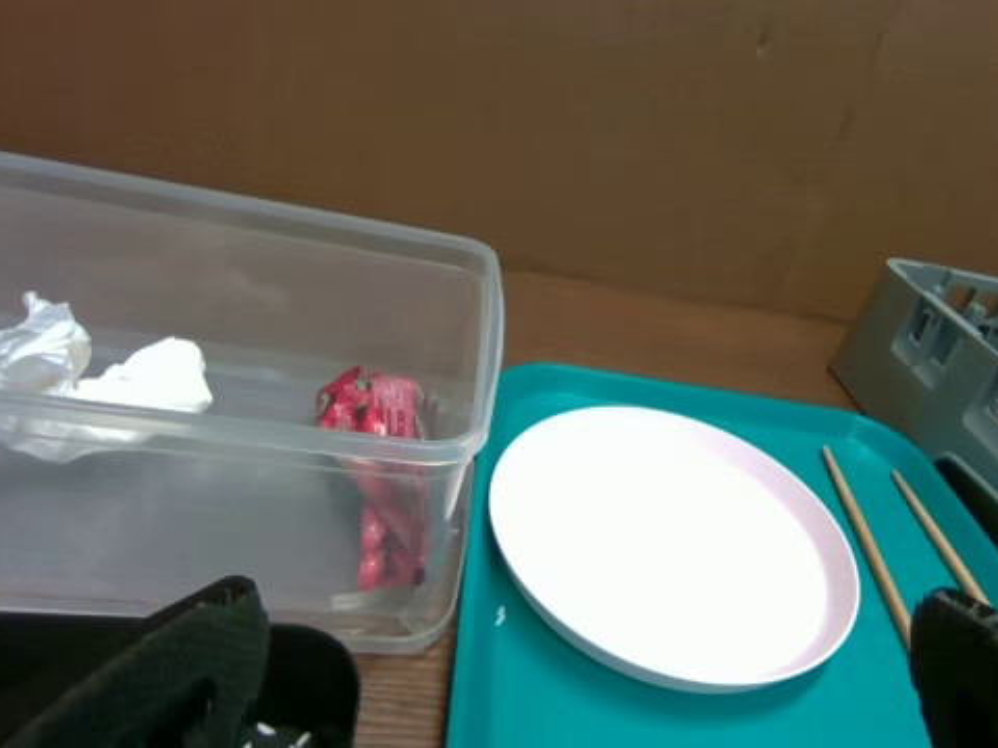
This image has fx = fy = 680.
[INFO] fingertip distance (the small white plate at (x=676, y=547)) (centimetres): 25.7
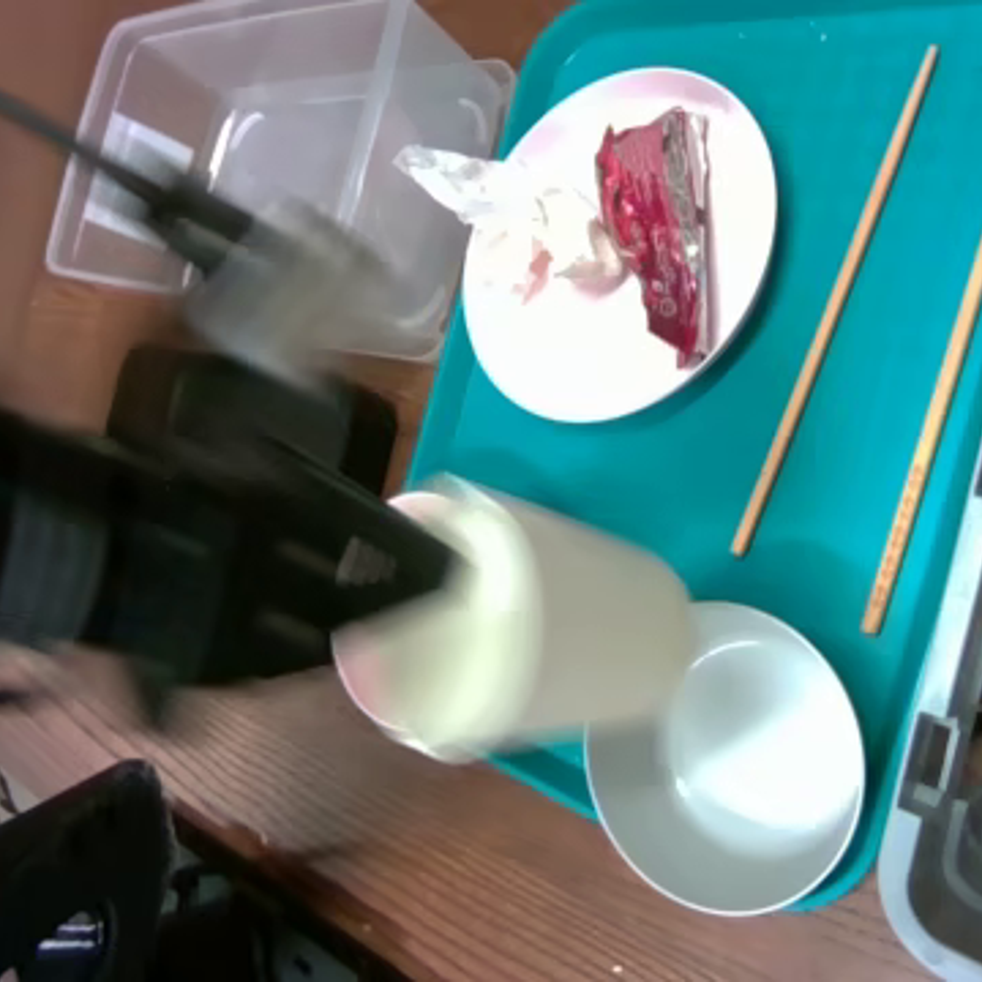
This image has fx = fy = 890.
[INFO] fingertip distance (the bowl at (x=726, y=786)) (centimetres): 31.4
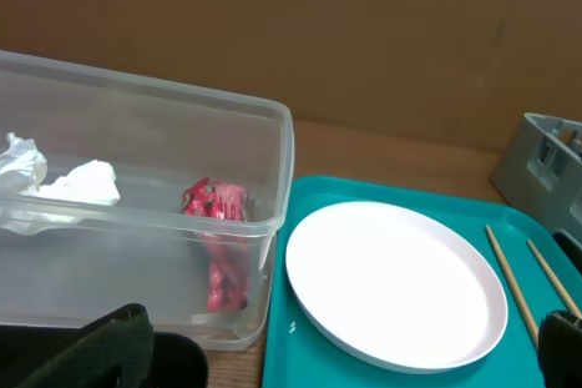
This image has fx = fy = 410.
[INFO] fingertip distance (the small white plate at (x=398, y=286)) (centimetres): 25.7
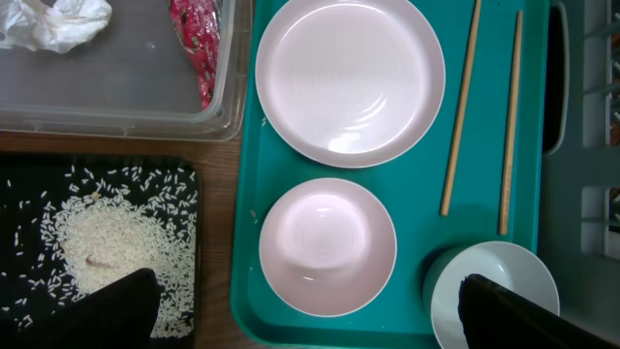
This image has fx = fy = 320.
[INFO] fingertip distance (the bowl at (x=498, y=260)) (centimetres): 29.5
